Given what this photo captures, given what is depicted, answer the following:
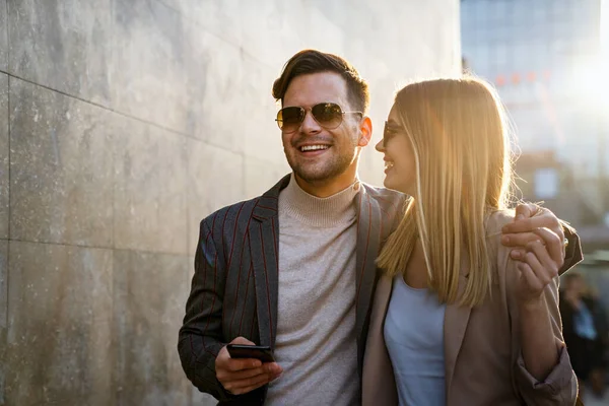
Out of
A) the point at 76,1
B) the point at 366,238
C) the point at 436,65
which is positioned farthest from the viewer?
the point at 436,65

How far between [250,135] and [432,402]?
472 cm

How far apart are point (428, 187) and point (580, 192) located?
4349cm

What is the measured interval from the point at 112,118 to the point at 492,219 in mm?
3049

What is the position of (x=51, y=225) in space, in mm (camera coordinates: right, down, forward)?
(-1477, 133, 4629)

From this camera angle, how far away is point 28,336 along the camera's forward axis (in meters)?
4.41

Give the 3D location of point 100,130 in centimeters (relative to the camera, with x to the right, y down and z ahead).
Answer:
(-132, -47, 514)

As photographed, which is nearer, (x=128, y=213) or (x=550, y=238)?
(x=550, y=238)

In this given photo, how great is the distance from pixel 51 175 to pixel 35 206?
23 cm

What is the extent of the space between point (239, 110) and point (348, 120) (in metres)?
3.15

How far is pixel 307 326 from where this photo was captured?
11.8 ft

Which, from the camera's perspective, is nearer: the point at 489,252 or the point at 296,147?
the point at 489,252

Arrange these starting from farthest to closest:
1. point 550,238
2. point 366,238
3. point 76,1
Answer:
point 76,1, point 366,238, point 550,238

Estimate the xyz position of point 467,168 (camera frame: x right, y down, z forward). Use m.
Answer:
(0.64, -0.13, 3.11)

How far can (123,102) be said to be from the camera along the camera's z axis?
541 cm

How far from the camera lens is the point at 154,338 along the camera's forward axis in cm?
571

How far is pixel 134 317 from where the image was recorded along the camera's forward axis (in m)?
5.46

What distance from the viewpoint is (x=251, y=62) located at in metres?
7.48

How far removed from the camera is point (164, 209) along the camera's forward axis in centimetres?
591

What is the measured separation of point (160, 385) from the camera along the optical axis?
5805 millimetres

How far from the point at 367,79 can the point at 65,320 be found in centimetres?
758

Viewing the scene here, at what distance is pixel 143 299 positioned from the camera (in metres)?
5.59

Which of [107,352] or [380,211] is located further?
[107,352]
